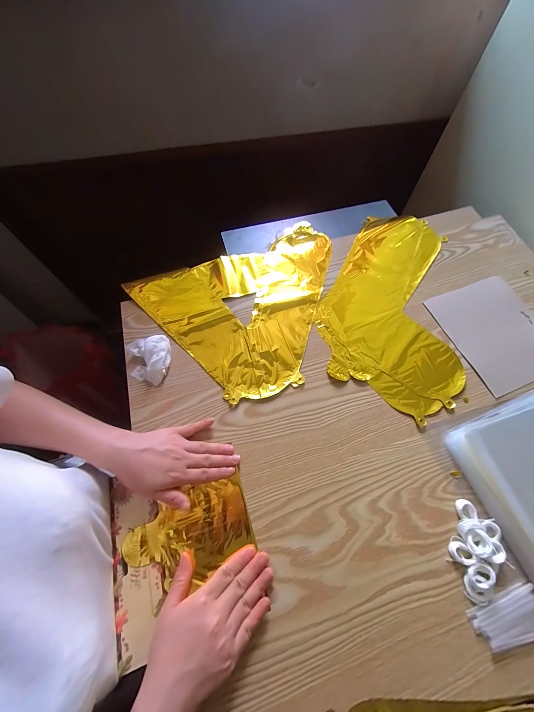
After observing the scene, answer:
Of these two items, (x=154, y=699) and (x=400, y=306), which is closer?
(x=154, y=699)

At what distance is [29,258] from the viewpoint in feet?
3.269

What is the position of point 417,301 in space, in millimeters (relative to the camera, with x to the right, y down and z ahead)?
(280, -101, 499)

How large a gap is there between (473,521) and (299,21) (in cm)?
98.6

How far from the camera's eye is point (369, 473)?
373mm

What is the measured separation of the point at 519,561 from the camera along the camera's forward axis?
0.330 meters

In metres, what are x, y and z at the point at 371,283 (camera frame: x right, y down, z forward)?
(0.202, -0.140, 0.518)

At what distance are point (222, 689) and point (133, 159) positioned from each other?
3.681 feet

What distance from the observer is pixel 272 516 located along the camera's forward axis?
0.349m

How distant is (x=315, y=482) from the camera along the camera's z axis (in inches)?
14.42

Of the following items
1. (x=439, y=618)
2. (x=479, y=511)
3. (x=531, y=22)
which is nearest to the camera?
(x=439, y=618)

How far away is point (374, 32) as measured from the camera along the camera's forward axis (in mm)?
675

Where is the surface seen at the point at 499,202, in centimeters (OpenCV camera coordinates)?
(68.4, -45.3, 78.8)

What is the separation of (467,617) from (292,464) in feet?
0.837

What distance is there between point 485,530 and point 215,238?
1137mm

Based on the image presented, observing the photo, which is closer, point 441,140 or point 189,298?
point 189,298

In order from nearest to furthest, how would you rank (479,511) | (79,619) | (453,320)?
(79,619) → (479,511) → (453,320)

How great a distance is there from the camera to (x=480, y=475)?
372 mm

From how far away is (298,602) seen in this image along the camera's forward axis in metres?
0.312

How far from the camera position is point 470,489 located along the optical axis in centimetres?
36.8

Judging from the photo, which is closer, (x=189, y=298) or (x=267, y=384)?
(x=267, y=384)

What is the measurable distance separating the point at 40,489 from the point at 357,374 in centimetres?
40.2

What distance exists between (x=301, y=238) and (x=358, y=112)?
2.079ft
